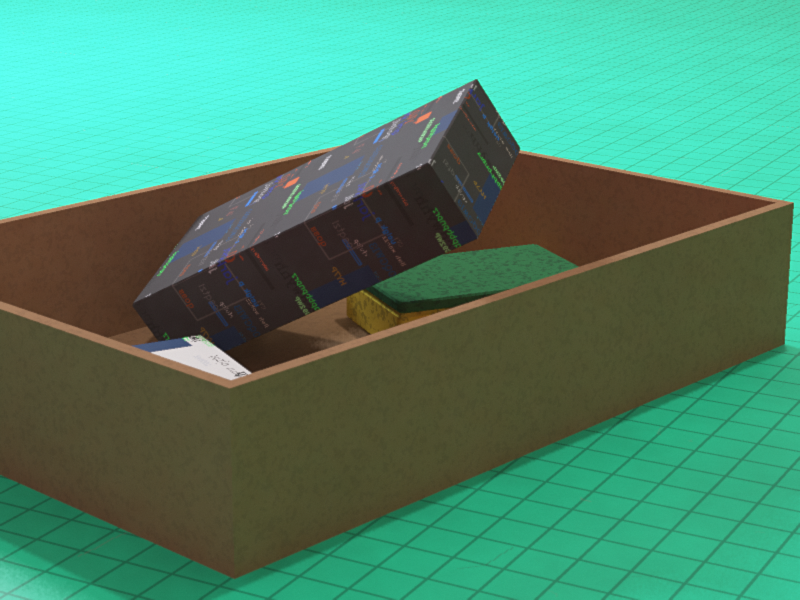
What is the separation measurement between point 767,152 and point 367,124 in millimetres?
318

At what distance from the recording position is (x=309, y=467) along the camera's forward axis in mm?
703

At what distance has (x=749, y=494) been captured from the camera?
0.762 metres

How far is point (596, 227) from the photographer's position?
1011mm

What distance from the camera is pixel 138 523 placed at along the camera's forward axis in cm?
71.9

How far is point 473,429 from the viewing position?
2.536 feet

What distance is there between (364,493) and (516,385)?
0.314 ft

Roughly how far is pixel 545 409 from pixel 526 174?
0.258m

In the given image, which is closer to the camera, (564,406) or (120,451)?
(120,451)

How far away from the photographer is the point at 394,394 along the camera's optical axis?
731 mm

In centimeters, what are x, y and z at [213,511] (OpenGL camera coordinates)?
(-6.9, -7.8, -68.5)

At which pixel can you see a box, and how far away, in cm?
[335, 224], 83.2 cm

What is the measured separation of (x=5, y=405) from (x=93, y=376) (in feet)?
0.218

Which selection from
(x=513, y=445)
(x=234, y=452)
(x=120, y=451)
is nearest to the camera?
(x=234, y=452)

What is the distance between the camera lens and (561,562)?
0.699 m

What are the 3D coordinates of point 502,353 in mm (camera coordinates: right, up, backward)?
(43, -22, -777)

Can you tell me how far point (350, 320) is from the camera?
3.207 feet

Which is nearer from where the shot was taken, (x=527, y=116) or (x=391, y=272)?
(x=391, y=272)
